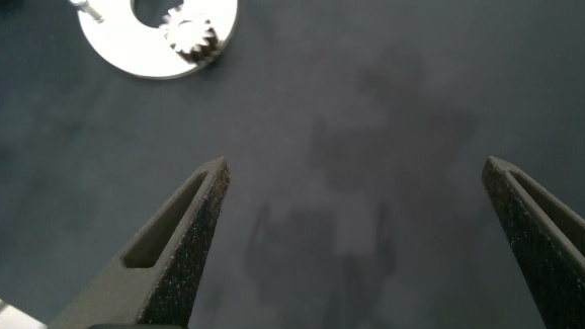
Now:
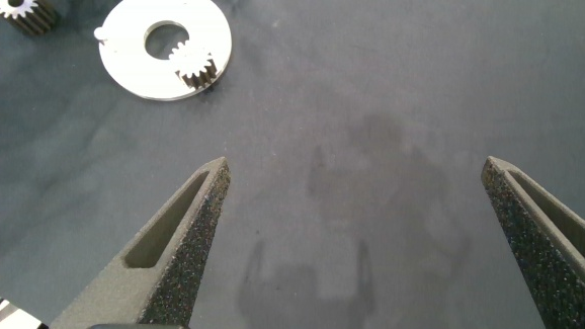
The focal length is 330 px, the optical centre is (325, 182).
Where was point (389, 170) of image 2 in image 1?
[424, 160]
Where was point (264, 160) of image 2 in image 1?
[280, 149]
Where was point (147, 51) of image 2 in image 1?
[136, 16]
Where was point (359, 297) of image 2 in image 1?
[388, 303]
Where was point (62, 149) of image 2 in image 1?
[50, 140]
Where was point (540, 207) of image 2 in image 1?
on the gripper
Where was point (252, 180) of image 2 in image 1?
[266, 173]
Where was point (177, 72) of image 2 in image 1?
[172, 46]
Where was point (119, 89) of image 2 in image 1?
[108, 66]
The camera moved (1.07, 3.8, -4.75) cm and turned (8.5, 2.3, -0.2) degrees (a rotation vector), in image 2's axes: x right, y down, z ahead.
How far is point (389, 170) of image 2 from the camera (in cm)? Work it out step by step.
Same point in image 1: (424, 160)
Lens distortion: small
Without the rotation = (424, 160) rotated by (-8.5, -2.3, 0.2) degrees = (410, 209)
Disparity in y = 209 - 170 = 39 px
Pixels from centre = 209 - 182 = 27 px
Depth = (focal length * move down - pixels from centre * move ahead) / disparity = (330 * 3.8 - 27 * (-4.75)) / 39 = (1254 - (-128.25)) / 39 = 1382.25 / 39 = 35.4 cm
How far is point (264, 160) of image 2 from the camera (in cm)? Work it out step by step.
Same point in image 1: (280, 149)
Lens distortion: small
Without the rotation = (280, 149) rotated by (-8.5, -2.3, 0.2) degrees = (267, 198)
Disparity in y = 198 - 160 = 38 px
Pixels from centre = 198 - 182 = 16 px
Depth = (focal length * move down - pixels from centre * move ahead) / disparity = (330 * 3.8 - 16 * (-4.75)) / 38 = (1254 - (-76)) / 38 = 1330 / 38 = 35.0 cm
